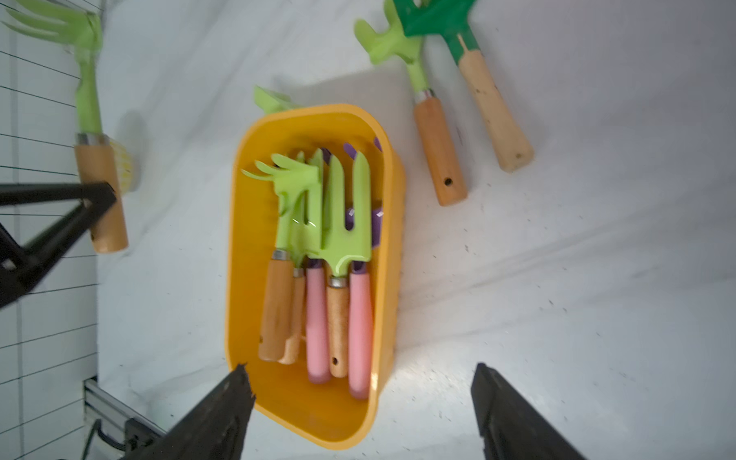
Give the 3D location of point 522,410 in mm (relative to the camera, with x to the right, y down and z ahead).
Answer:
(41, 45, 73)

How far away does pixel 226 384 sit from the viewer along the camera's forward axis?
0.082 meters

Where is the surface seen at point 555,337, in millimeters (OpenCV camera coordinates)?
(134, 71, 197)

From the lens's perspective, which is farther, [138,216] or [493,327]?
[138,216]

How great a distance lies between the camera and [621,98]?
0.180 m

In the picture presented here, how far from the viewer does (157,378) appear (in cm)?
45.2

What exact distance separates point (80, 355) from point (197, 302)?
0.408m

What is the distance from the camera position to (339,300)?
253mm

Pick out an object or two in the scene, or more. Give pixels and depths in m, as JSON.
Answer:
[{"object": "yellow-orange tub", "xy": [237, 236], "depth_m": 0.262}, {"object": "dark-green rake", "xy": [491, 109], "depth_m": 0.199}]

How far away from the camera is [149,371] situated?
46.4 cm

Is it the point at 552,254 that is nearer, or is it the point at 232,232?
the point at 552,254

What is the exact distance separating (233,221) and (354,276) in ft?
0.409

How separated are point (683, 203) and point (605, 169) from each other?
4.3cm

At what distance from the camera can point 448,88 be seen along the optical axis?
23.3 cm

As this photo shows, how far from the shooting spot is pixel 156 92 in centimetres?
46.9

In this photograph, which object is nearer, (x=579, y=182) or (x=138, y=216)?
(x=579, y=182)

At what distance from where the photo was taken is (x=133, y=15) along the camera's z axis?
0.514 meters

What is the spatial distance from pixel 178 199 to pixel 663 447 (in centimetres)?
57.4
